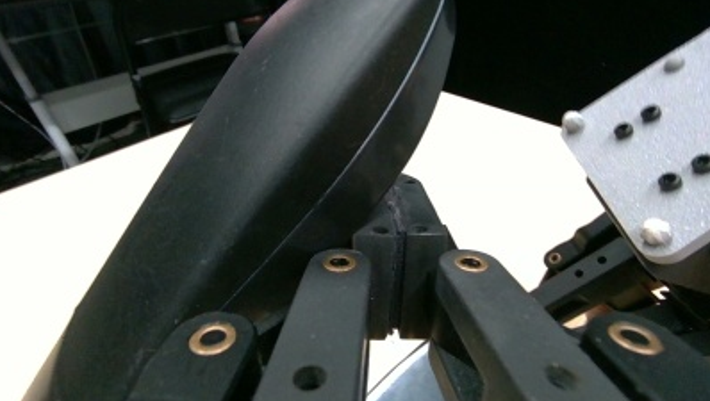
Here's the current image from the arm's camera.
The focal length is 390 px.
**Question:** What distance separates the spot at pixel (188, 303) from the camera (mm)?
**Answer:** About 76 mm

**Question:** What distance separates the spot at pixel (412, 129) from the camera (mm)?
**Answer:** About 87 mm

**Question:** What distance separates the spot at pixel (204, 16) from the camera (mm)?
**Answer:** About 1157 mm

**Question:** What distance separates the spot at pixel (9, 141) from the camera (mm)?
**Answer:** About 1571 mm

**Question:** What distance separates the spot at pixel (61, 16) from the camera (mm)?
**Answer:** About 1491 mm

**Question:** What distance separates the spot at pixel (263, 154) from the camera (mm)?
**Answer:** About 80 mm

